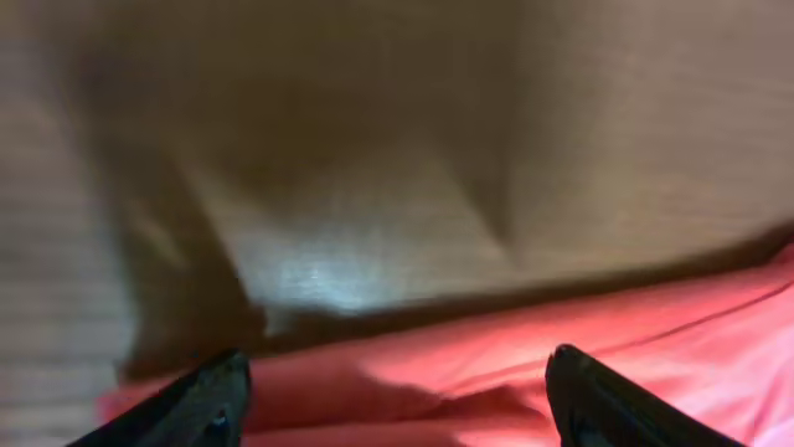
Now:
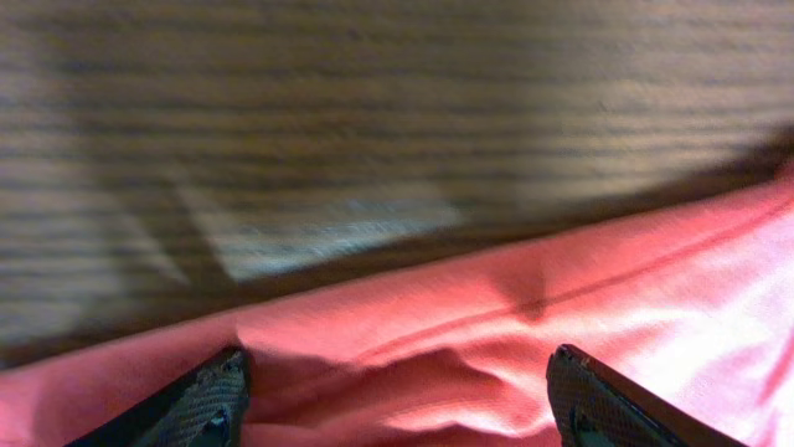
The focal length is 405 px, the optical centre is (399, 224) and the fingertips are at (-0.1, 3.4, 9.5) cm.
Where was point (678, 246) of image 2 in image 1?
[693, 314]
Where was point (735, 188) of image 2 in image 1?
[736, 268]
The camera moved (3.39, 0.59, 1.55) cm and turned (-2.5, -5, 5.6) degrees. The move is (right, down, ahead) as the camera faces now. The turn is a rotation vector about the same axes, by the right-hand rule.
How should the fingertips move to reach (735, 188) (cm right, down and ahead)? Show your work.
In image 1: (736, 268)
Lens distortion: small
Corrected for the turn = (736, 268) rotated by (2.5, 5, -5.6) degrees = (802, 216)
Parallax in x = 802 − 735 = 67 px
Pixels from centre = 802 − 399 = 403 px
Depth = (focal length × move right − pixels from centre × move ahead) / parallax = (405 × 3.39 − 403 × 1.55) / 67 = (1372.95 − 624.65) / 67 = 748.3 / 67 = 11.2 cm
Right of the camera = (x − centre x) × depth / focal length = (735 − 399) × 11.2 / 405 = 9.3 cm
Down from the camera = (y − centre y) × depth / focal length = (188 − 224) × 11.2 / 405 = -1.0 cm
Offset = (right, down, depth) − fingertips = (9.3, -1.0, 11.2) − (-0.1, 3.4, 9.5) = (9.4, -4.4, 1.7) cm
Would closing now pinch that exact spot? no
